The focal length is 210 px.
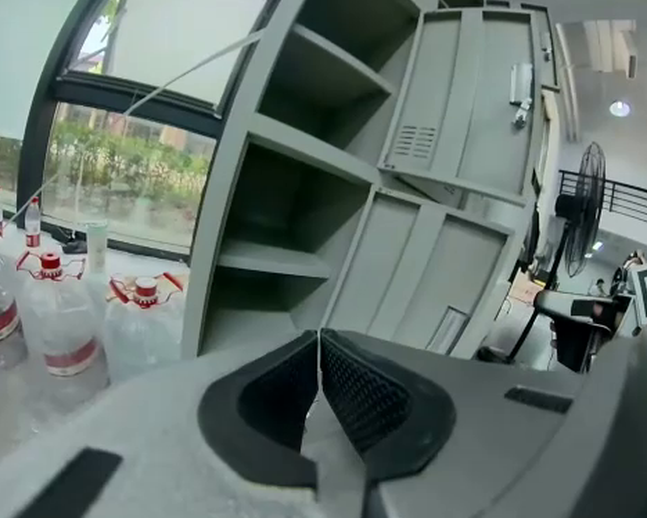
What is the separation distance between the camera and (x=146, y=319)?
0.46 metres

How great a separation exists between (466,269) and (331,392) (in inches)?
12.29

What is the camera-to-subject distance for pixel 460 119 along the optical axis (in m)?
0.27

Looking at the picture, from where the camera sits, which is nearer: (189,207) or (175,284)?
(175,284)

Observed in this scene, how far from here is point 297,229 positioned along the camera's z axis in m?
0.68

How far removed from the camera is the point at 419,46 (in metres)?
0.29

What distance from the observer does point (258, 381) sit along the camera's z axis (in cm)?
6.9

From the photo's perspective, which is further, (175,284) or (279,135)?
(175,284)

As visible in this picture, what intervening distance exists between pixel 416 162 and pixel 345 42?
528 millimetres

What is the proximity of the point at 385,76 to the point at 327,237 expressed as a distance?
17.16 inches

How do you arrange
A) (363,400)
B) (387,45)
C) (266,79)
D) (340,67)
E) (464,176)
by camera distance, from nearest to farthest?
1. (363,400)
2. (266,79)
3. (464,176)
4. (340,67)
5. (387,45)

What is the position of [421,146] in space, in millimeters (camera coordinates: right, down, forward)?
(181, -198, 325)

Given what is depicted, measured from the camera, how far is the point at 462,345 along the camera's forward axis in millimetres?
318

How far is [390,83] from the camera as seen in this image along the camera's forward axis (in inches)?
14.01

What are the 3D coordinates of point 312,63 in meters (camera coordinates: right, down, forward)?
(-0.019, -0.411, 0.327)

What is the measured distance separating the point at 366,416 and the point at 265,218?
2.281 feet

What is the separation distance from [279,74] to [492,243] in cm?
60.3

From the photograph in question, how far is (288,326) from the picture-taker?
59.0 cm

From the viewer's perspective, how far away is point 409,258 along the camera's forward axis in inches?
13.80

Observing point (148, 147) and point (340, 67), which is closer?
point (340, 67)

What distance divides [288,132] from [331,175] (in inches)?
10.98

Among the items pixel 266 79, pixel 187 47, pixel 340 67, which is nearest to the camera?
pixel 266 79

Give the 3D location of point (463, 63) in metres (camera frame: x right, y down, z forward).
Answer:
(0.268, -0.348, 0.244)
